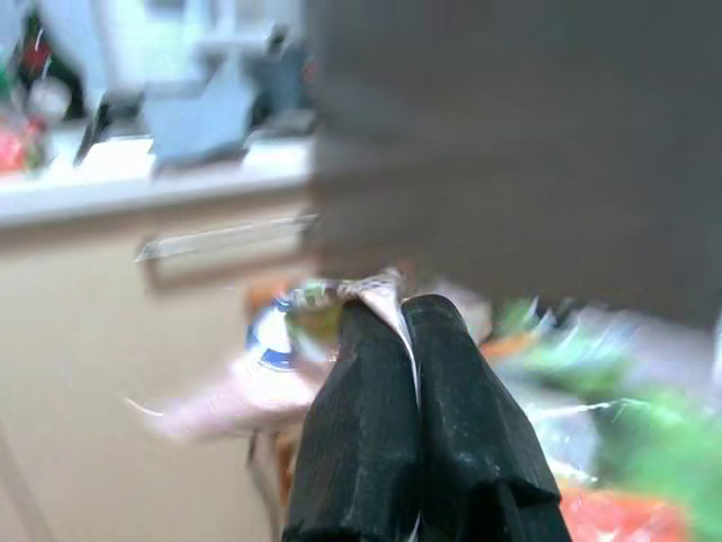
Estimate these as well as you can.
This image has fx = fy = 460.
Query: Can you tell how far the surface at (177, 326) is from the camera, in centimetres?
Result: 53.7 cm
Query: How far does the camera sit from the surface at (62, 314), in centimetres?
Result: 47.8 cm
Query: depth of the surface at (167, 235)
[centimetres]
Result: 49.5 cm
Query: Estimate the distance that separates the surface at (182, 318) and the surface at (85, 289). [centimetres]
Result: 10.5 cm
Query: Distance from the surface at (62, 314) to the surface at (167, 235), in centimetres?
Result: 13.5 cm
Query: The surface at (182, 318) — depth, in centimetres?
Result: 53.6 cm
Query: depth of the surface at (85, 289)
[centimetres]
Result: 47.8 cm
